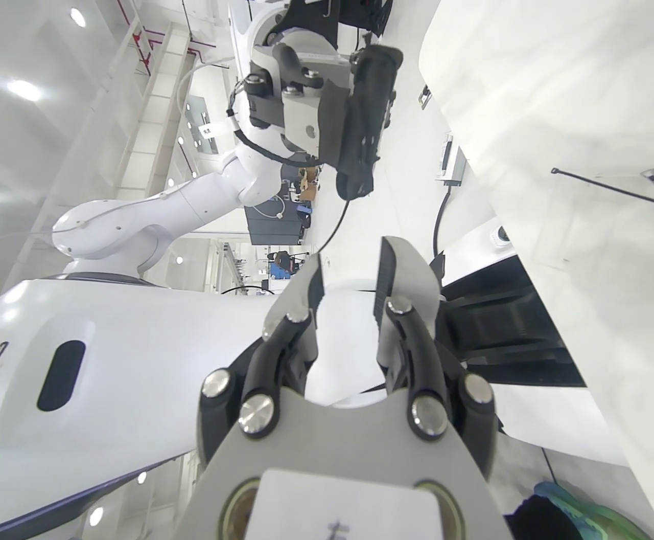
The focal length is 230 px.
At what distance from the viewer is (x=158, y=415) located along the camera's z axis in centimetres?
27.6

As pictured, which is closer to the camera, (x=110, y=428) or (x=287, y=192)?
(x=110, y=428)

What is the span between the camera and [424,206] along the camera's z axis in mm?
1516

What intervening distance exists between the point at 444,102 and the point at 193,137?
667.3 cm

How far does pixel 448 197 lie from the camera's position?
4.268 ft

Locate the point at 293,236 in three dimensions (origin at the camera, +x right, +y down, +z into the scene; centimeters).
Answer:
(-122.5, -36.4, 524.7)

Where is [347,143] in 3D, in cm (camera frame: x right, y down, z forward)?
(0.0, -4.6, 9.6)

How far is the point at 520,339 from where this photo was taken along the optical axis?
0.615 m

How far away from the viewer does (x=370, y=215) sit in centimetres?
233.5

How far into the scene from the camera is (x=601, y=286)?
0.702ft

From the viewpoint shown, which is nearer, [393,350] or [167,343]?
[393,350]

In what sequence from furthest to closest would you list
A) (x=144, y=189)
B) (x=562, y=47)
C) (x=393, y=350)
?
(x=144, y=189)
(x=562, y=47)
(x=393, y=350)

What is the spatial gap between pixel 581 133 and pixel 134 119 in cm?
693.6

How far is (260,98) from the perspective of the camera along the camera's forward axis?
116 mm

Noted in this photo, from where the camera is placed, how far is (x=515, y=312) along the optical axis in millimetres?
635

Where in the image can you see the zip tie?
[336,229]

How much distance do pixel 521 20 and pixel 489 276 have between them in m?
0.580

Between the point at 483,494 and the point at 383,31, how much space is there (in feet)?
9.587
